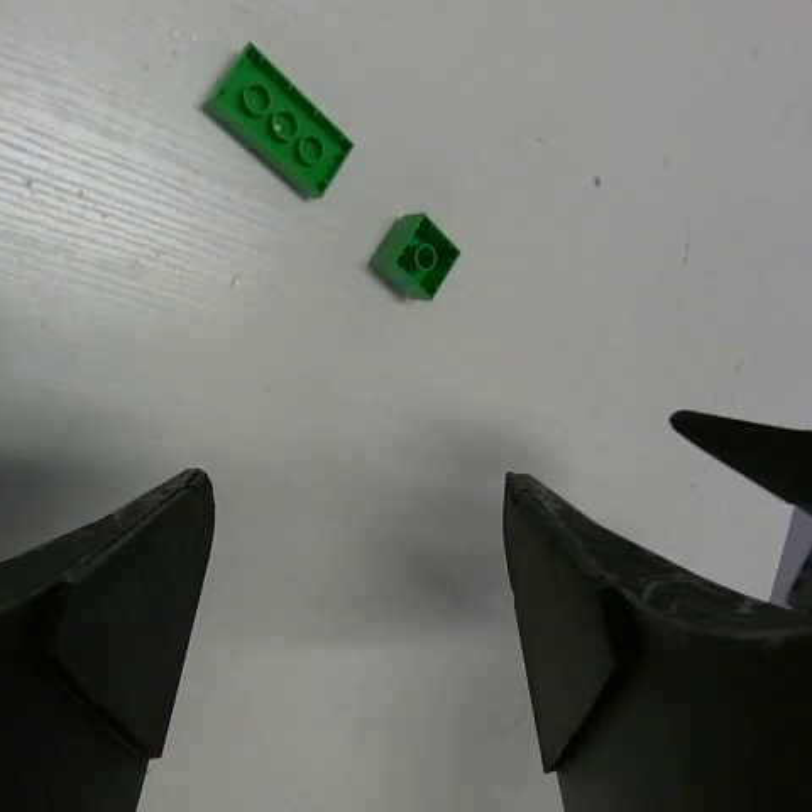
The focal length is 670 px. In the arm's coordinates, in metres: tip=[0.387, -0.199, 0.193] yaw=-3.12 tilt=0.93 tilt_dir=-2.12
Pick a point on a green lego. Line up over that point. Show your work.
Green lego: pixel (254, 102)
Spot straight below the gripper: (134, 401)
Offset right in the picture: about 0.055 m
Offset up in the picture: about 0.131 m
Picture right, in the arm's axes = (cos(yaw), sin(yaw)) = (cos(-3.12), sin(-3.12)) = (-1.000, -0.022)
Picture up, in the arm's axes = (-sin(yaw), cos(yaw)) = (0.022, -1.000)
Move = offset right * picture right + offset up * picture up = 0.055 * (-1.000, -0.022) + 0.131 * (0.022, -1.000) = (-0.052, -0.132) m
New position = tip + move = (0.387, -0.199) + (-0.052, -0.132) = (0.335, -0.331) m
Distance to move = sqrt((-0.052)^2 + (-0.132)^2) = 0.142 m
Lined up to begin with (within 0.02 m)? 0.142 >= 0.02, so no
